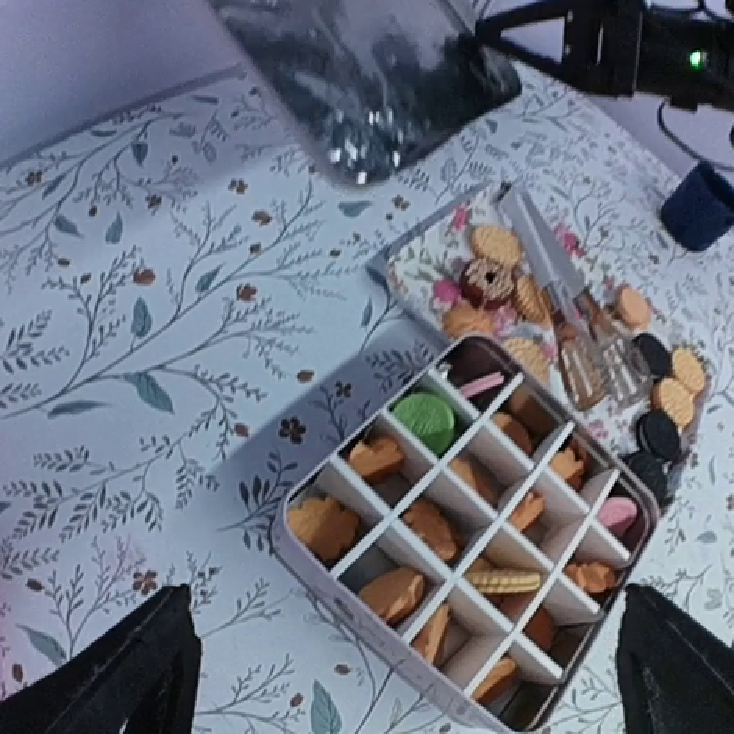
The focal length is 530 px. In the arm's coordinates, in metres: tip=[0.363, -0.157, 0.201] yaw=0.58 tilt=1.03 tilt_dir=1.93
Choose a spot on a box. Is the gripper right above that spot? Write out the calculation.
Box: pixel (320, 577)
Going straight down, the gripper lands at: (282, 631)
Offset right in the image ≈ 0.012 m
Offset up in the image ≈ 0.028 m
Image right, in the arm's axes = (cos(yaw), sin(yaw)) = (cos(0.58), sin(0.58)) = (0.836, 0.548)
Image up, in the arm's axes = (-sin(yaw), cos(yaw)) = (-0.548, 0.836)
Move = offset right × image right + offset up × image up = 0.012 × (0.836, 0.548) + 0.028 × (-0.548, 0.836) = (-0.005, 0.030) m
New position = tip + move = (0.363, -0.157) + (-0.005, 0.030) = (0.358, -0.127) m
Length of the move = √((-0.005)² + 0.030²) = 0.030 m
Lined up (within 0.02 m)? 0.030 ≥ 0.02, so no
